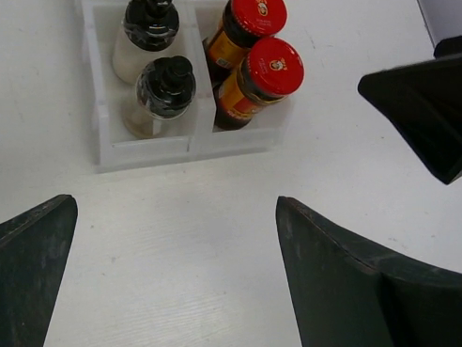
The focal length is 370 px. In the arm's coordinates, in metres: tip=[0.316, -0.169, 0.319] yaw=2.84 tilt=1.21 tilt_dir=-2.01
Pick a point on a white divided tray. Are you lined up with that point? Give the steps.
White divided tray: pixel (146, 155)
Going straight down, the gripper lands at: (94, 249)
Error right in the picture ≈ 0.046 m
Error up in the picture ≈ 0.105 m
Picture right, in the arm's axes = (cos(yaw), sin(yaw)) = (cos(2.84), sin(2.84)) = (-0.955, 0.297)
Picture up, in the arm's axes = (-sin(yaw), cos(yaw)) = (-0.297, -0.955)
Move = error right · picture right + error up · picture up = 0.046 · (-0.955, 0.297) + 0.105 · (-0.297, -0.955) = (-0.075, -0.087) m
Target = tip + move = (0.316, -0.169) + (-0.075, -0.087) = (0.241, -0.256) m
Distance to move = √((-0.075)² + (-0.087)²) = 0.115 m
Lined up (within 0.02 m)? 0.115 ≥ 0.02, so no
